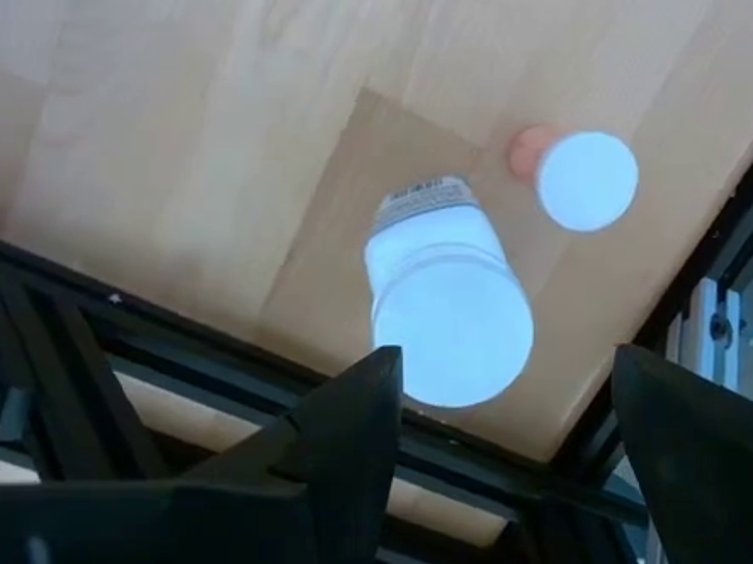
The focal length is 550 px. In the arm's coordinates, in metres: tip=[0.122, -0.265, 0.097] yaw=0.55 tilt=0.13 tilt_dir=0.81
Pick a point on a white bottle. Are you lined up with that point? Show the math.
White bottle: at (451, 299)
Going straight down, the gripper lands at: (485, 327)
Gap right in the picture ~ -0.008 m
Gap up in the picture ~ 0.007 m
Picture right, in the arm's axes = (cos(yaw), sin(yaw)) = (cos(0.55), sin(0.55)) = (0.853, 0.523)
Picture up, in the arm's axes = (-sin(yaw), cos(yaw)) = (-0.523, 0.853)
Move = gap right * picture right + gap up * picture up = -0.008 * (0.853, 0.523) + 0.007 * (-0.523, 0.853) = (-0.010, 0.002) m
New position = tip + move = (0.122, -0.265) + (-0.010, 0.002) = (0.112, -0.263) m
Distance to move = sqrt((-0.010)**2 + 0.002**2) = 0.010 m
Lined up (within 0.02 m)? 0.010 < 0.02, so yes
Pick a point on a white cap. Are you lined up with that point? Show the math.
White cap: at (587, 175)
Going straight down, the gripper lands at: (485, 327)
Gap right in the picture ~ 0.029 m
Gap up in the picture ~ 0.032 m
Picture right, in the arm's axes = (cos(yaw), sin(yaw)) = (cos(0.55), sin(0.55)) = (0.853, 0.523)
Picture up, in the arm's axes = (-sin(yaw), cos(yaw)) = (-0.523, 0.853)
Move = gap right * picture right + gap up * picture up = 0.029 * (0.853, 0.523) + 0.032 * (-0.523, 0.853) = (0.008, 0.042) m
New position = tip + move = (0.122, -0.265) + (0.008, 0.042) = (0.130, -0.223) m
Distance to move = sqrt(0.008**2 + 0.042**2) = 0.043 m
Lined up (within 0.02 m)? 0.043 >= 0.02, so no
